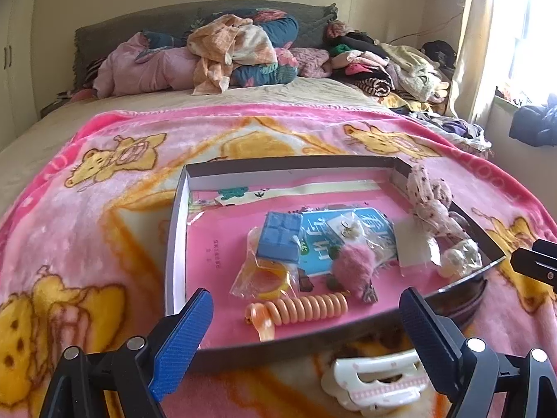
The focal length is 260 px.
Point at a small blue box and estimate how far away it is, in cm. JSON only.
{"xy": [278, 242], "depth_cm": 17.9}
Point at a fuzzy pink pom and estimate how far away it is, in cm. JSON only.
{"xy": [354, 264], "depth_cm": 18.4}
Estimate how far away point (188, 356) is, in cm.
8.1
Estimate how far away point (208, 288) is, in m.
0.188
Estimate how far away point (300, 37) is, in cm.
155.6
